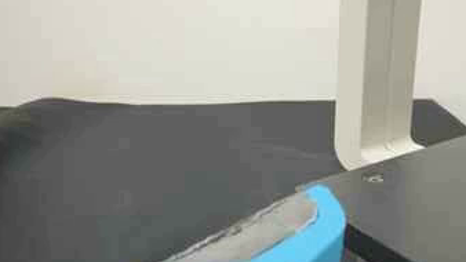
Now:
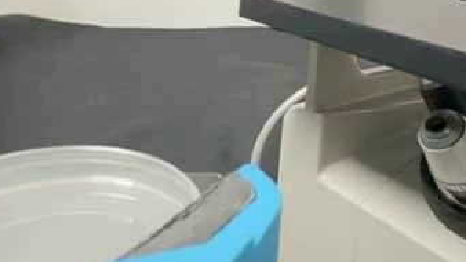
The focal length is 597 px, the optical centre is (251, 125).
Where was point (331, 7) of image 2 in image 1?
[385, 230]
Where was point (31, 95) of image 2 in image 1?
[69, 198]
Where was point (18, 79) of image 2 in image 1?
[56, 179]
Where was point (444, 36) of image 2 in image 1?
out of view
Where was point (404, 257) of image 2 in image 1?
out of view
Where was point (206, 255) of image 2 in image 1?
on the gripper
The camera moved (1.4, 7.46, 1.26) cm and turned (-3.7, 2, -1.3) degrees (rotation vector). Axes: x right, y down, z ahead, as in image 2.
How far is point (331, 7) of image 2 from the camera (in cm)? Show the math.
In image 1: (385, 230)
Lens distortion: small
With the camera's turn undone = (385, 230) rotated by (3.7, -2, 1.3) degrees = (360, 193)
Shift in y = 193 - 7 = 186 px
Pixels from centre = 193 - 125 = 68 px
Depth = (focal length * move down - pixels from centre * move ahead) / shift = (597 * 7.46 - 68 * 1.26) / 186 = (4453.62 - 85.68) / 186 = 4367.94 / 186 = 23.5 cm
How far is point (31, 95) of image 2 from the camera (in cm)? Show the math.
In image 1: (69, 198)
Lens distortion: small
With the camera's turn undone = (69, 198) rotated by (3.7, -2, 1.3) degrees = (46, 155)
Shift in y = 155 - 95 = 60 px
Pixels from centre = 155 - 125 = 30 px
Depth = (focal length * move down - pixels from centre * move ahead) / shift = (597 * 7.46 - 30 * 1.26) / 60 = (4453.62 - 37.8) / 60 = 4415.82 / 60 = 73.6 cm
